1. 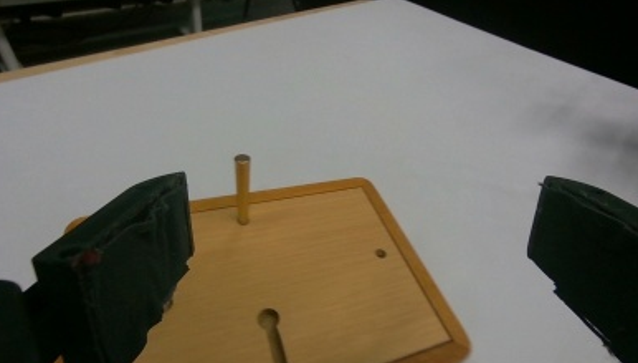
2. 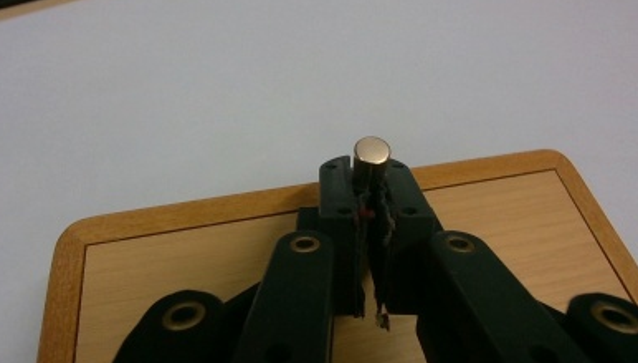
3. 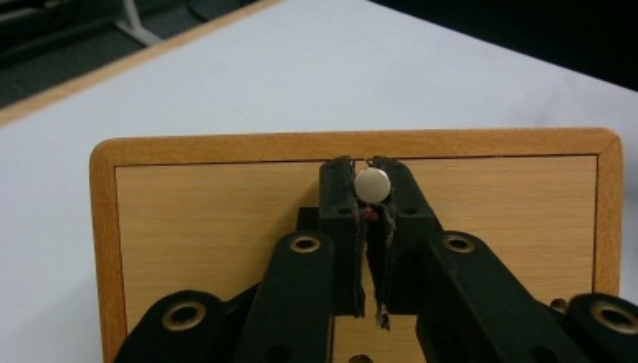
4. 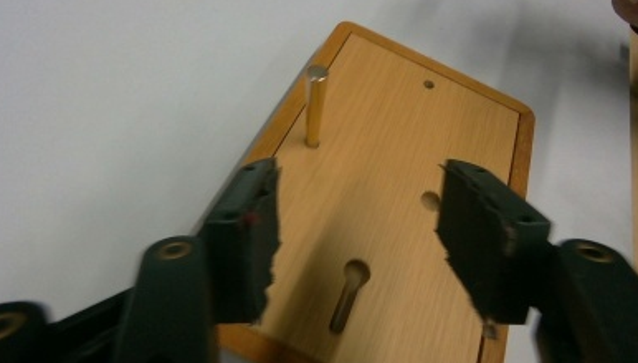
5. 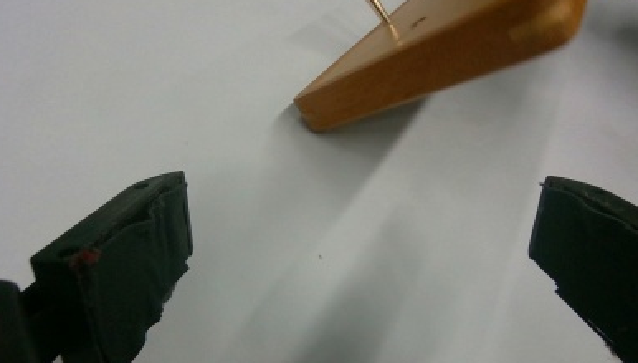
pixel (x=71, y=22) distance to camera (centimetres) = 20.8
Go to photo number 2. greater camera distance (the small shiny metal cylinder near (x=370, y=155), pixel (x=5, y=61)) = pixel (x=5, y=61)
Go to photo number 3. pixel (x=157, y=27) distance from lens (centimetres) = 161.6
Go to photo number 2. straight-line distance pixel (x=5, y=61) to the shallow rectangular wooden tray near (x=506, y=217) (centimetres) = 26.9
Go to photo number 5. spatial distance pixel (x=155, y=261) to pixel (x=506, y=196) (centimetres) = 17.8
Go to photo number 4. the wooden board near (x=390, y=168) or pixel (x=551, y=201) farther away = pixel (x=551, y=201)
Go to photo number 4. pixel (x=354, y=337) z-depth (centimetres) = 12.3
